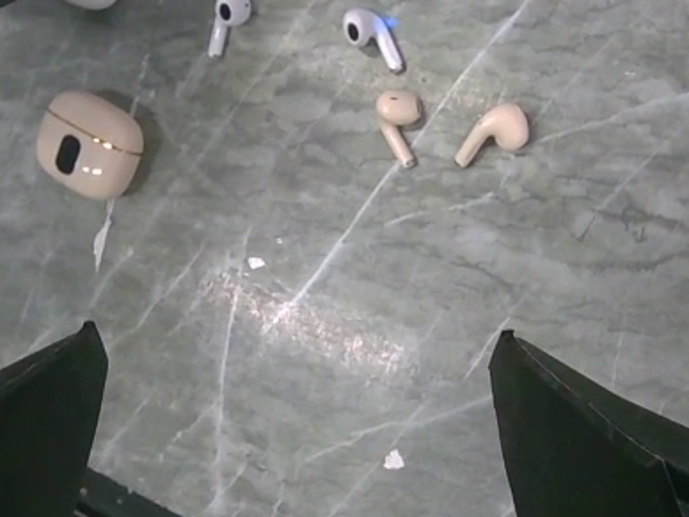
> how far forward along the approach axis is the beige case at pixel (91, 143) relative to the finger tips
Round it.
17 centimeters
> Is the beige earbud at pixel (506, 123) less than 8 centimeters away from the gripper tips or not? Return a boolean.
false
> Tell me whether the beige case at pixel (91, 143) sits left of the fingers. Return a boolean.
true
